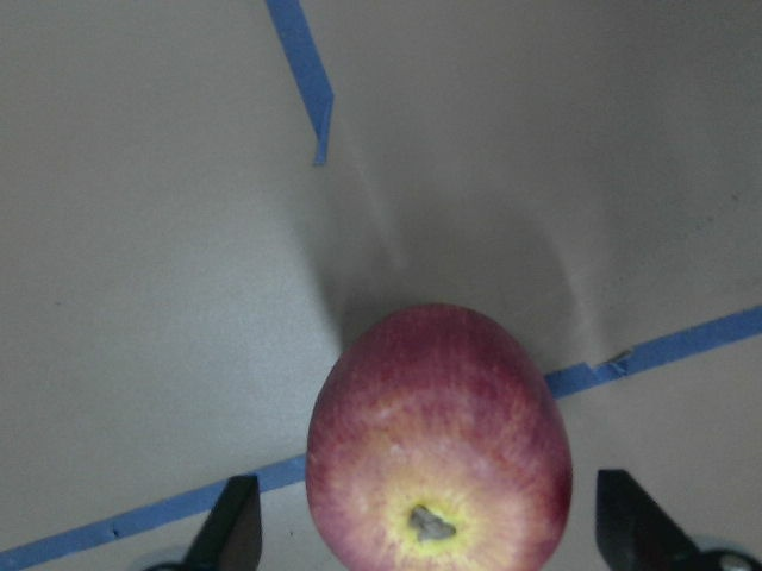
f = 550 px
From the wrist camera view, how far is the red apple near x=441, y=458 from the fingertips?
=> 35 mm
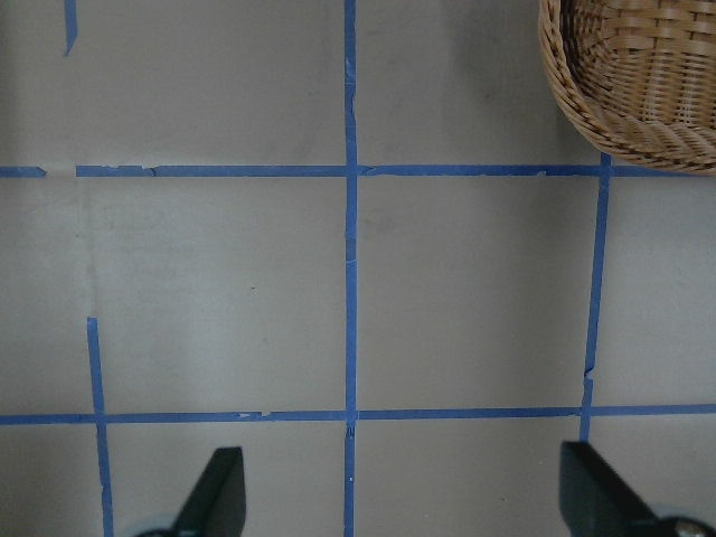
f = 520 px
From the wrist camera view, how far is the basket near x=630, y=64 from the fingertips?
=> 441 mm
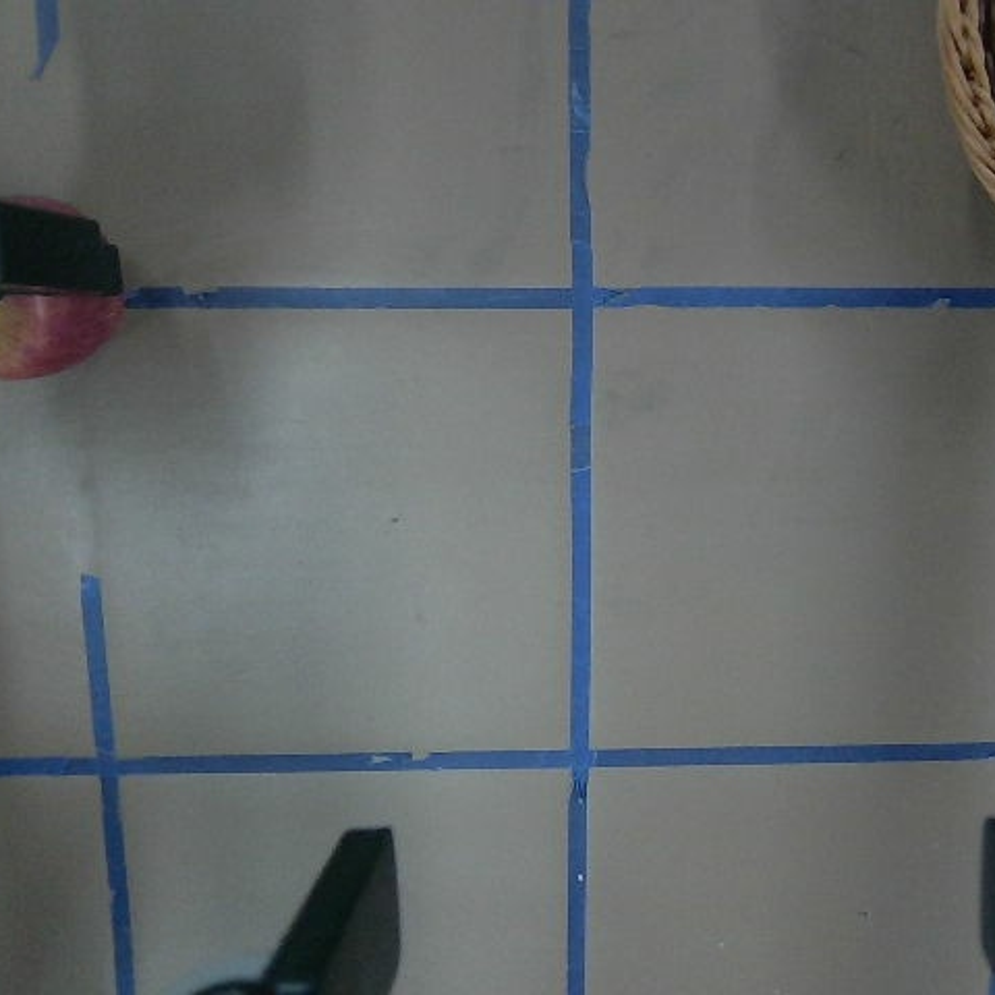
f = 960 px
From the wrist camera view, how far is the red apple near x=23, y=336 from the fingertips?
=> 374 mm
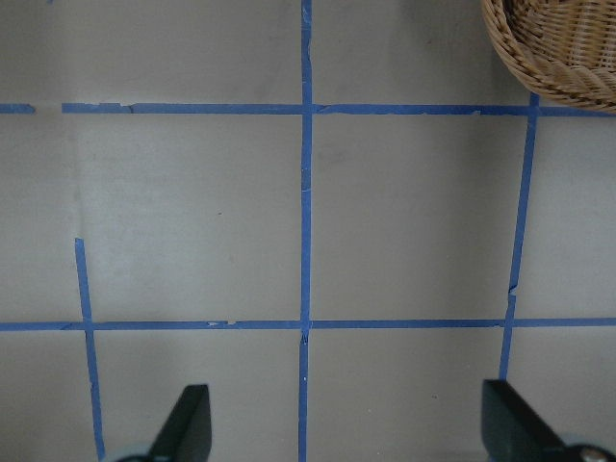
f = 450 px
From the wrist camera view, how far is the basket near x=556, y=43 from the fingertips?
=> 437 mm
